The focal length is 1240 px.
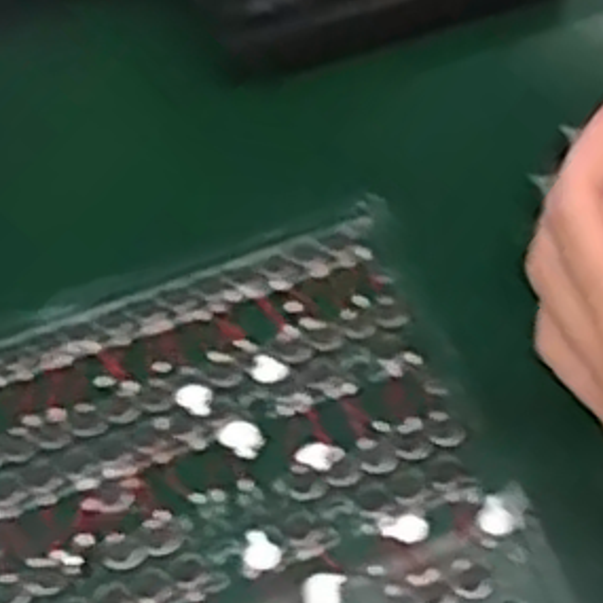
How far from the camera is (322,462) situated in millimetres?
395

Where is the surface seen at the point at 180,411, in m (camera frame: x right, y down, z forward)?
(-0.039, 0.036, 0.414)

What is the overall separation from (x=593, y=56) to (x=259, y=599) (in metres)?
0.27

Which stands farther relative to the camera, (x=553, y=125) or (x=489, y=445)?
(x=553, y=125)

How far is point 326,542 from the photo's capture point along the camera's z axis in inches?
14.96

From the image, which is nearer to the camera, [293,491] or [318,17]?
[293,491]

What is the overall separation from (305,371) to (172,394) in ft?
0.15

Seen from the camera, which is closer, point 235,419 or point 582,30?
point 235,419

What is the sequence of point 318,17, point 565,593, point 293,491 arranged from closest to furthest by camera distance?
point 565,593
point 293,491
point 318,17

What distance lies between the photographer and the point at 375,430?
15.82 inches

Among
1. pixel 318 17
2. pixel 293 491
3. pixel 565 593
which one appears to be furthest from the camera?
pixel 318 17

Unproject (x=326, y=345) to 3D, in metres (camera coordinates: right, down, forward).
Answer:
(0.009, 0.015, 0.421)

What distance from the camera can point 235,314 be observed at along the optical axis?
435 millimetres

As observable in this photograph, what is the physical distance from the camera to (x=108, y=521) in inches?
15.59

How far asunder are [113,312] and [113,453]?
5.5 centimetres

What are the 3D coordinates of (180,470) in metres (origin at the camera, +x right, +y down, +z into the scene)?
(-0.038, 0.054, 0.404)

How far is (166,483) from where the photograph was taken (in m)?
0.40

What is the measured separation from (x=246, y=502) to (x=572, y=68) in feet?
0.78

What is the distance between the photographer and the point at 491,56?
0.51 m

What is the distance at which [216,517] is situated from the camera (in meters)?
0.39

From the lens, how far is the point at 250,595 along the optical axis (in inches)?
14.69

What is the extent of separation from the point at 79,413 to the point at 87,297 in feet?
0.15

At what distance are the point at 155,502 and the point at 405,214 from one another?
0.18 meters
